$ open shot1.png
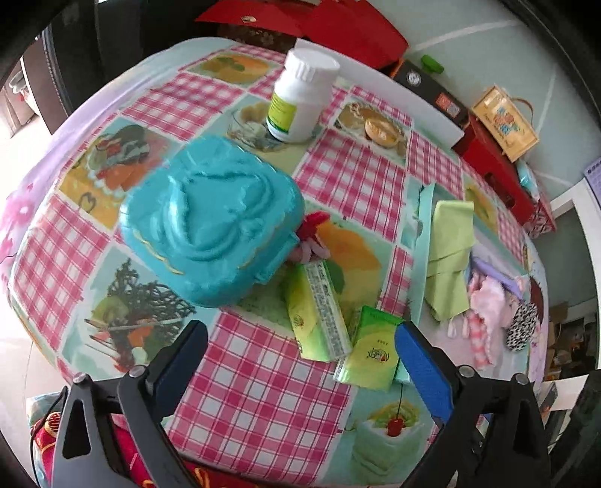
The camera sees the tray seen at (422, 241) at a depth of 21.4 centimeters.
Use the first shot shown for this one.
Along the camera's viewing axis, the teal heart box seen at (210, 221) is 9.2 centimeters out.
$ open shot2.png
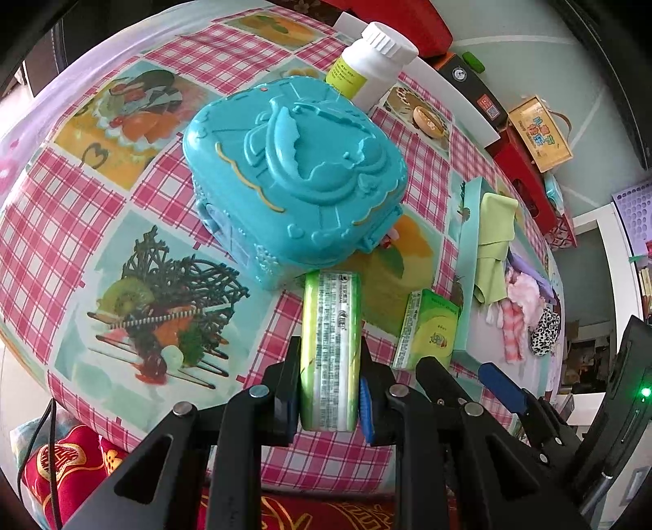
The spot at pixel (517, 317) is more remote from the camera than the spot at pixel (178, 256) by 9.7 centimeters.
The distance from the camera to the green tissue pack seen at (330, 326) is 9.1 centimeters.
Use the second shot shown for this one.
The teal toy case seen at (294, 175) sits 7.1 centimeters from the camera.
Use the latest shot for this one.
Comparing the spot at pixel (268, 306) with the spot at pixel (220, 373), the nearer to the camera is the spot at pixel (220, 373).
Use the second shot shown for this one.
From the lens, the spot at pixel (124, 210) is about 11.6 centimeters away.
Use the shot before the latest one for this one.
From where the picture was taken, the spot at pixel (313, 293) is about 13.8 centimeters away.
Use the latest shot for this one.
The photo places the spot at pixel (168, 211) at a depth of 13.1 centimeters.
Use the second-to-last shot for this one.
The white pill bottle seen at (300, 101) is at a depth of 17.9 centimeters.
